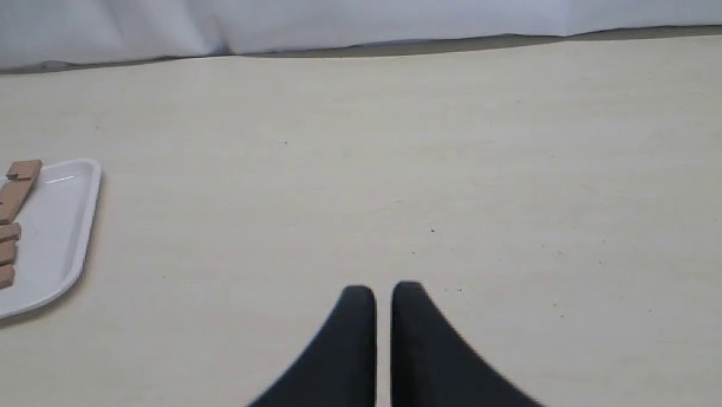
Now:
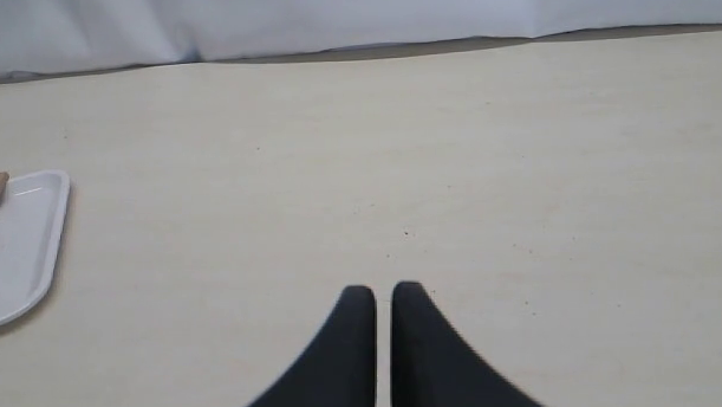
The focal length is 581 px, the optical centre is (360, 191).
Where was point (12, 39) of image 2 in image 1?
[46, 30]
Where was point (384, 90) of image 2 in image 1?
[411, 87]
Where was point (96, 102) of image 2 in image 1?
[126, 93]
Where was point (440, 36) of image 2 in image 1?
[469, 33]
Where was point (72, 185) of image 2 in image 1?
[103, 174]
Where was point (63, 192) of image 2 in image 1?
[94, 181]
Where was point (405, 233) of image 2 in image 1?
[431, 231]
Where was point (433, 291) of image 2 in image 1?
[455, 290]
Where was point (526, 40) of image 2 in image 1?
[557, 39]
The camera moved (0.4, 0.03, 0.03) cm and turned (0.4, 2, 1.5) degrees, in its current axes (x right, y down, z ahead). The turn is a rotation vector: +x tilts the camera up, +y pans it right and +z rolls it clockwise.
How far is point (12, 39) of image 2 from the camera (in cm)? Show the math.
In image 1: (46, 30)
Lens distortion: small
Without the rotation = (46, 30) rotated by (-0.4, -2, -1.5) degrees = (16, 40)
Disparity in x = 16 - 12 = 4 px, too small to triangulate
Depth by eye ≈ 74.6 cm
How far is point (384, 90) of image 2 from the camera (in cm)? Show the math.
In image 1: (411, 87)
Lens distortion: small
Without the rotation = (411, 87) rotated by (-0.4, -2, -1.5) degrees = (388, 90)
Disparity in x = 388 - 384 = 4 px, too small to triangulate
Depth by eye ≈ 61.2 cm
